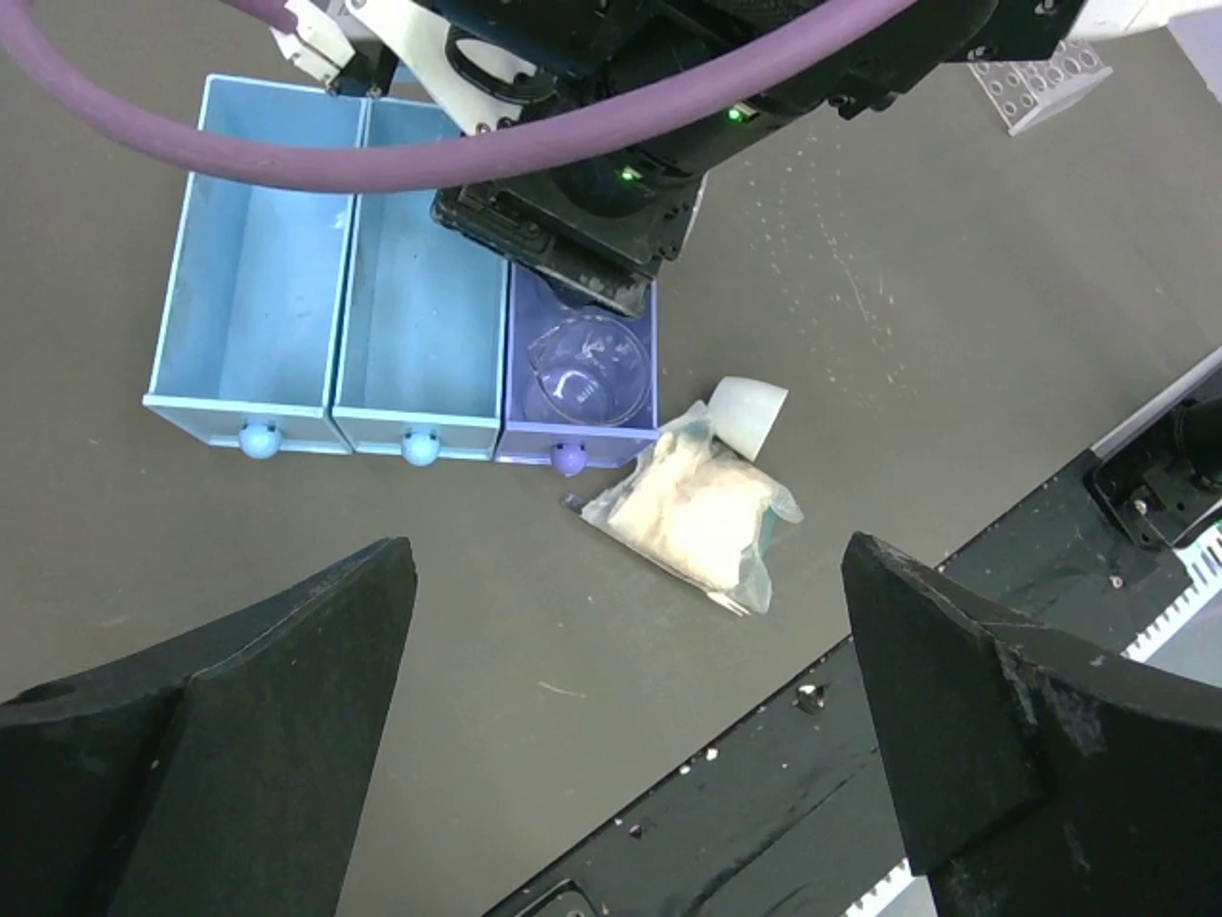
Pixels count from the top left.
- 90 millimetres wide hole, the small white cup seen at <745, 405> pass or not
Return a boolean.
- True
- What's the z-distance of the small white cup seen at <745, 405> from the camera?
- Approx. 421 millimetres
